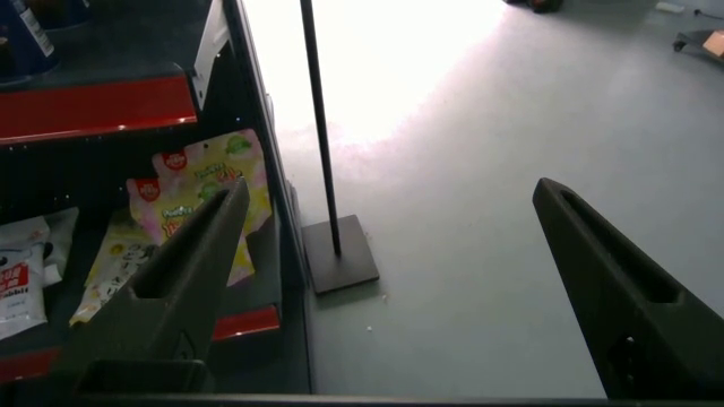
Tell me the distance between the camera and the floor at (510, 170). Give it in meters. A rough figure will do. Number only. 1.7
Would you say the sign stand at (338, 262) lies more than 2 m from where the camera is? No.
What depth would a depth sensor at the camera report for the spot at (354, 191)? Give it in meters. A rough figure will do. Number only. 1.6
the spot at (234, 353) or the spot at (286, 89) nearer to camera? spot at (234, 353)
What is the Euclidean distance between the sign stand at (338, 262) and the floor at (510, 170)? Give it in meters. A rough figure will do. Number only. 1.0
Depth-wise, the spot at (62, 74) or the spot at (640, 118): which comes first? spot at (62, 74)
